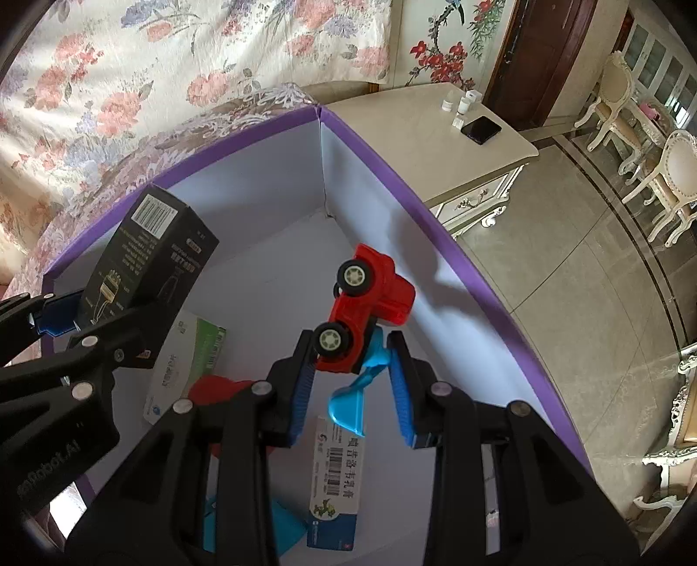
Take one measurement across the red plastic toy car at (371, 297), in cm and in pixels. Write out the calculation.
Physical size ~ 4.9 cm
Edges: (343, 372), (387, 256)
Apparent size = sqrt((387 - 343)**2 + (372 - 256)**2) = 124 px
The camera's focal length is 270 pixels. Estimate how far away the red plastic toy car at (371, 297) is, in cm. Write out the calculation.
Distance from the camera = focal length * physical size / apparent size = 270 * 4.9 / 124 = 10.7 cm
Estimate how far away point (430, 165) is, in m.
0.600
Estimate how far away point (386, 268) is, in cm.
10.6
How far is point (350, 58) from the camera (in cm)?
55.6
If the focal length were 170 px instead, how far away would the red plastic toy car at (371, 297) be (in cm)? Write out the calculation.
Distance from the camera = focal length * physical size / apparent size = 170 * 4.9 / 124 = 6.7 cm
